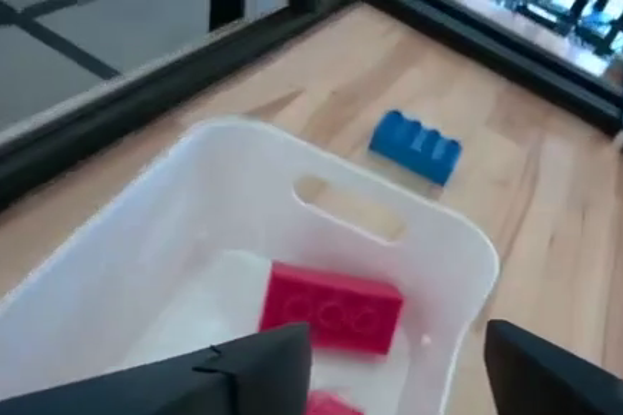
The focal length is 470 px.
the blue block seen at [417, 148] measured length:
6.6 centimetres
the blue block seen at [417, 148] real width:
3.7 centimetres
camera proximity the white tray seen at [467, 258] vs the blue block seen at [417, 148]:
The white tray
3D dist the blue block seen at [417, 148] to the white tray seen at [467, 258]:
16.1 centimetres
